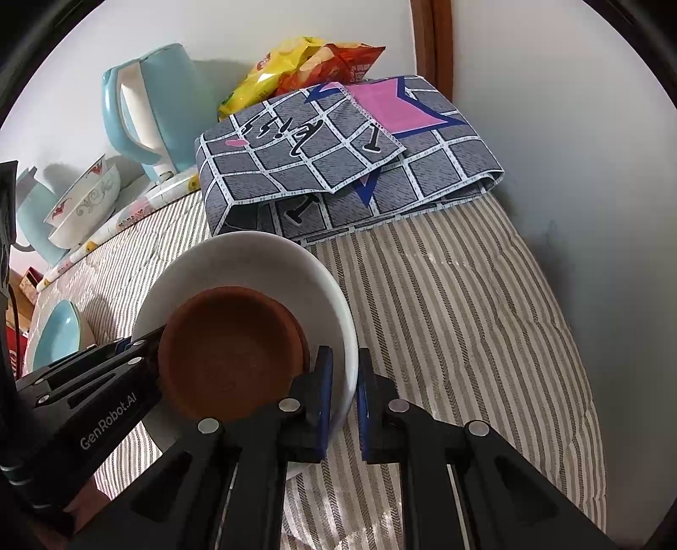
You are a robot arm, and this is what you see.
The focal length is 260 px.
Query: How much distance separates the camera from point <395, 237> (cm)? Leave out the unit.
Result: 19.5
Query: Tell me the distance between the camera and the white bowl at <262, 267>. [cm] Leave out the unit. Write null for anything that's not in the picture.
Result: 13.3
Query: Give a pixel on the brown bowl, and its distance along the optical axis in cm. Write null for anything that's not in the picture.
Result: <233, 343>, 12.3 cm
